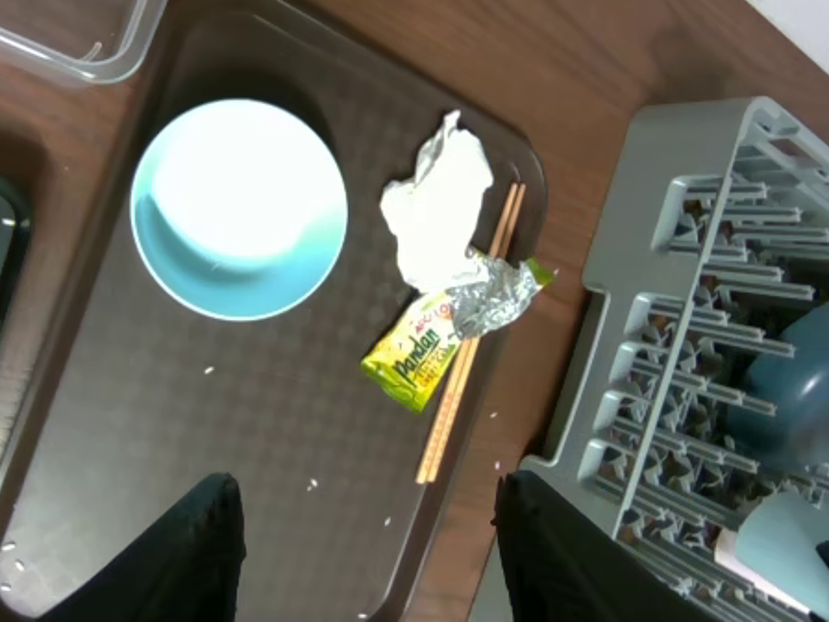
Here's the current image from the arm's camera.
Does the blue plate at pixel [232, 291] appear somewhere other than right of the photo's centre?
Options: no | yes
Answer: yes
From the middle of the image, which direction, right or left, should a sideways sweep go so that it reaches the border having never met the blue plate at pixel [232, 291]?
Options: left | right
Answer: right
